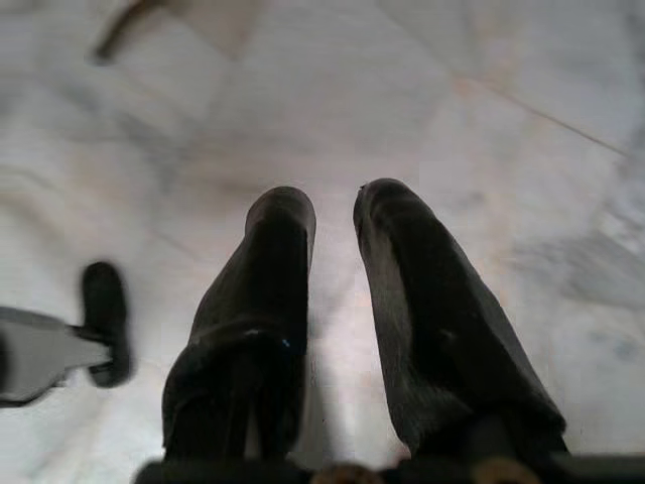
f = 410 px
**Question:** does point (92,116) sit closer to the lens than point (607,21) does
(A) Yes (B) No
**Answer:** A

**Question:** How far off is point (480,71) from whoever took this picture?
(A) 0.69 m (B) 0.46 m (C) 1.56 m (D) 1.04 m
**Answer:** A

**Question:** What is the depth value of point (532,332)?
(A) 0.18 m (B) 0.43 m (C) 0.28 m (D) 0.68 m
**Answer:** D

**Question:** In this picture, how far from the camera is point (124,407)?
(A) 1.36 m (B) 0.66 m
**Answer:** B

